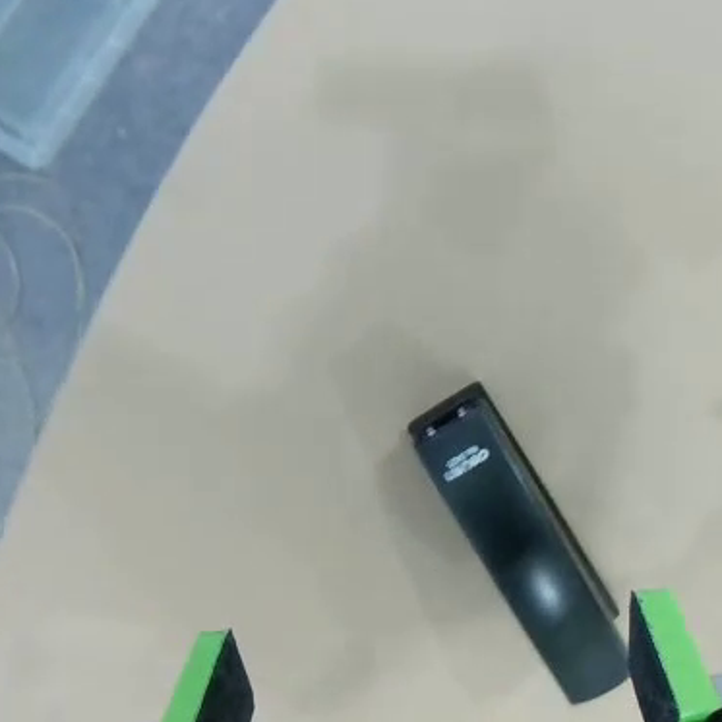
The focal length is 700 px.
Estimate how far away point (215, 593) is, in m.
0.297
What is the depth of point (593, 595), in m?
0.225
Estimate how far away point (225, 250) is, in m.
0.257
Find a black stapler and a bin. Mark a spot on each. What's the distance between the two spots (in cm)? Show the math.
Black stapler: at (515, 541), depth ≈ 22.8 cm
Bin: at (47, 47), depth ≈ 104.7 cm
Difference in the image plane ≈ 96.6 cm
Depth difference = 104.7 - 22.8 = 81.9 cm
Distance = √(difference in the image plane² + depth difference²) = √(96.6² + 81.9²) = 126.6 cm
